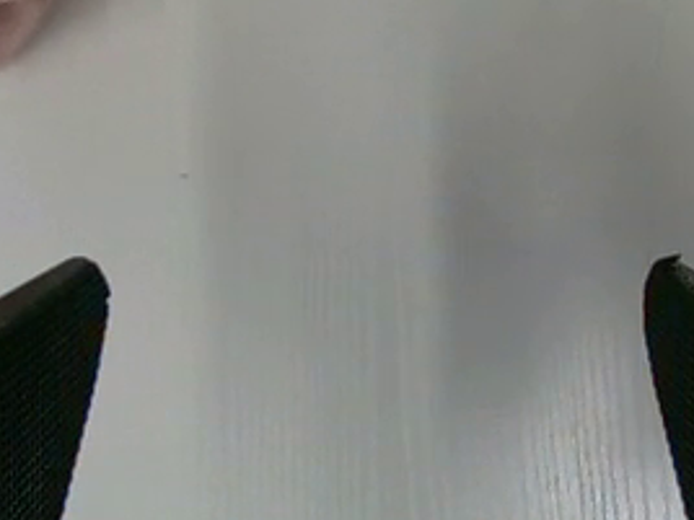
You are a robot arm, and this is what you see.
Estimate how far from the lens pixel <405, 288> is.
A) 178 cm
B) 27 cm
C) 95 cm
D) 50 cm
B) 27 cm
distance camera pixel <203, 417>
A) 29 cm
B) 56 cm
A) 29 cm
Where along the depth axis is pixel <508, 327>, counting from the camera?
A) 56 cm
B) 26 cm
B) 26 cm
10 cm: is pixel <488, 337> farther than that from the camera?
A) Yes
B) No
A) Yes
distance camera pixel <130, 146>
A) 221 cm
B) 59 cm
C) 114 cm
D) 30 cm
D) 30 cm
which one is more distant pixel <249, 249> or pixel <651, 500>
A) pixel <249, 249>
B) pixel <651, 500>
A) pixel <249, 249>
